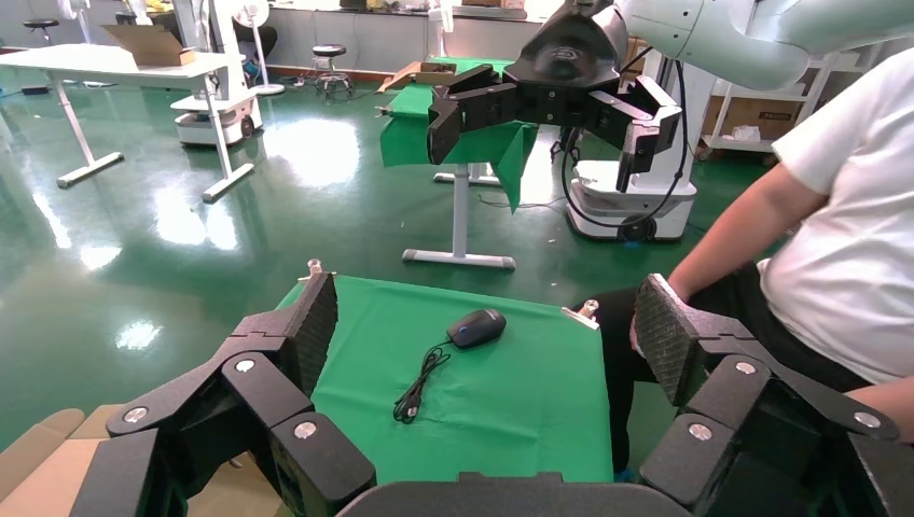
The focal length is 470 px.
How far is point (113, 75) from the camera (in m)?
2.658
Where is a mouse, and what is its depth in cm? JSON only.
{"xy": [478, 329], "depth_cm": 80.1}
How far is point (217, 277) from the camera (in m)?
2.409
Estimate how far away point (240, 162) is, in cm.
363.1
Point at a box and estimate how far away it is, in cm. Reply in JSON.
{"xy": [147, 40], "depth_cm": 266.8}
